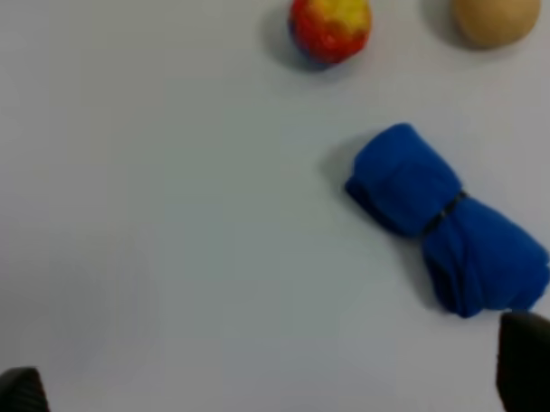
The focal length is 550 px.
1. Say the depth of the spot at pixel <514, 255>. Report lengths in inches. Answer in a sentence.
The camera's distance to the spot at pixel <514, 255> comes out to 15.1 inches.
2. What distance is the spot at pixel <91, 396> from the camera at? Report lengths in inches. Answer in a sentence.
The spot at pixel <91, 396> has a depth from the camera of 18.0 inches.
3. what is distance of the tan ball @ <495, 14> to the camera
Report lengths in inches. Answer in a sentence.
The tan ball @ <495, 14> has a depth from the camera of 16.7 inches.
4. Can you measure the blue cloth @ <448, 221> to the tan ball @ <495, 14>? Report lengths in inches. Answer in a sentence.
Measured point to point, the blue cloth @ <448, 221> and the tan ball @ <495, 14> are 6.5 inches apart.
5. What is the depth value of the blue cloth @ <448, 221>? Report lengths in inches. Answer in a sentence.
The range from the camera to the blue cloth @ <448, 221> is 15.6 inches.
6. Does the gap between the lens and the spot at pixel <445, 277> exceed 10 inches? Write 1 for yes and 0 for no.
1
7. How far from the camera would you say the spot at pixel <197, 392> is? Report lengths in inches. Answer in a sentence.
The estimated depth of the spot at pixel <197, 392> from the camera is 17.5 inches.
